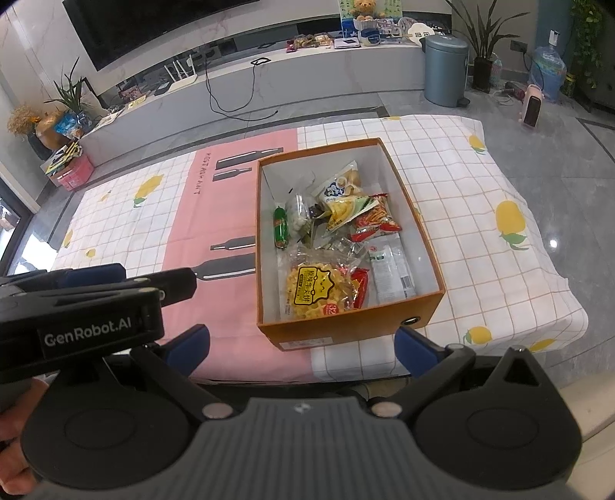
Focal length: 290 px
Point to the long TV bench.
<308, 65>
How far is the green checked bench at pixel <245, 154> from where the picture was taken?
green checked bench not found
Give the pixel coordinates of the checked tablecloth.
<481, 200>
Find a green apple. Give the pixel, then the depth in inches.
green apple not found
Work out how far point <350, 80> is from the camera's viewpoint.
56.2 inches
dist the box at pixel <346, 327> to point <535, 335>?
12.8 inches
